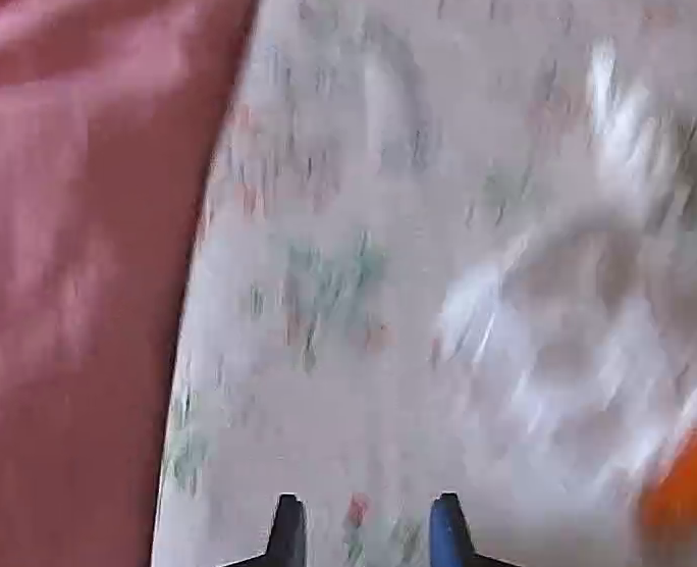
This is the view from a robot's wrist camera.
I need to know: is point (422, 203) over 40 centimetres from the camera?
No.

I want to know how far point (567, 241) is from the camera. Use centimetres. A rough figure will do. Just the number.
18

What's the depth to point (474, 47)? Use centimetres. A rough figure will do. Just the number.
22

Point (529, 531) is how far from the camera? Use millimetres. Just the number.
136

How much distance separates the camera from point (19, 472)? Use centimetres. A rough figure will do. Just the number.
13

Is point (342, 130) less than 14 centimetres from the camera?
No.

